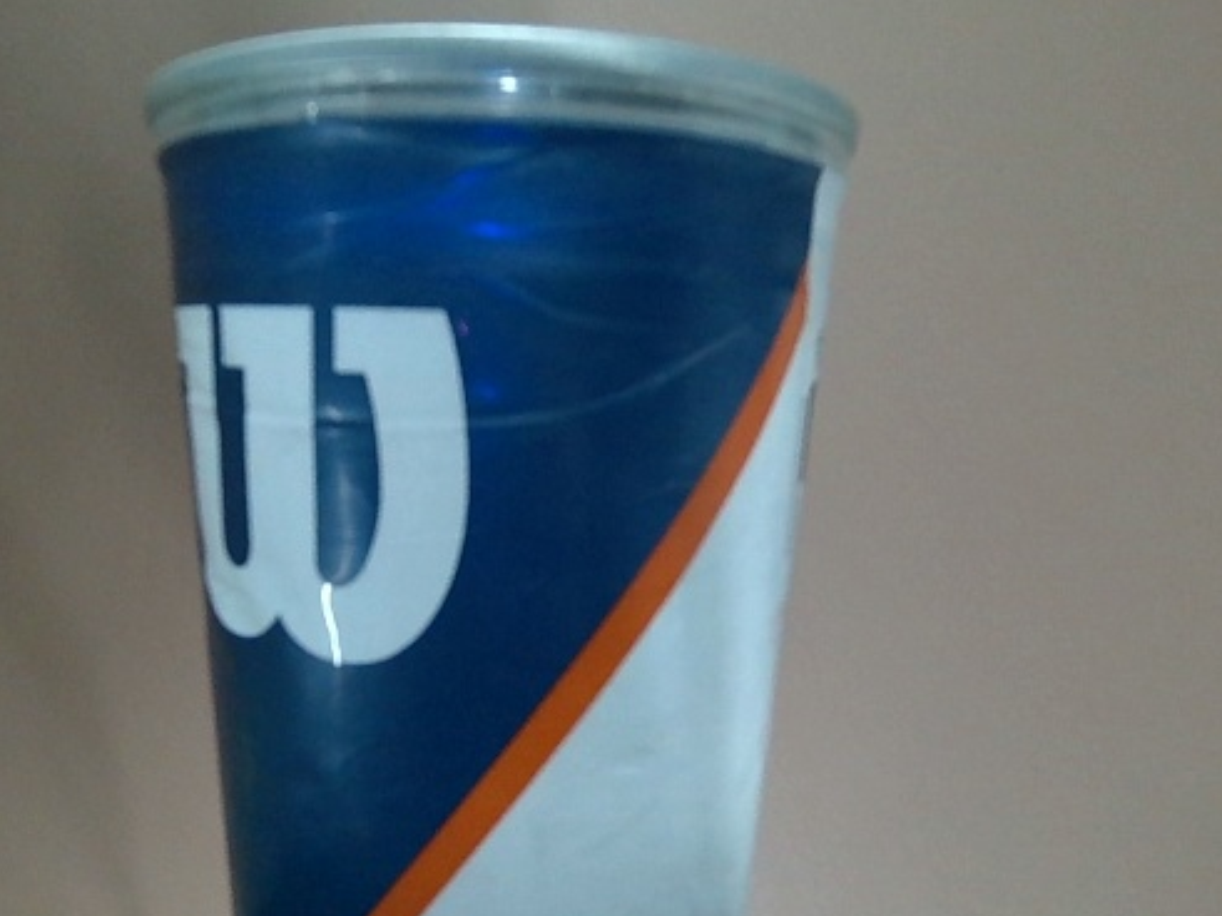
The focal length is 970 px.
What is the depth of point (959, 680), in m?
0.273
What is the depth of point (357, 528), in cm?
9.0
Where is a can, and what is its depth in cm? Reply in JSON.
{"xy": [501, 270], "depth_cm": 8.4}
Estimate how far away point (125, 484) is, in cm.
26.7
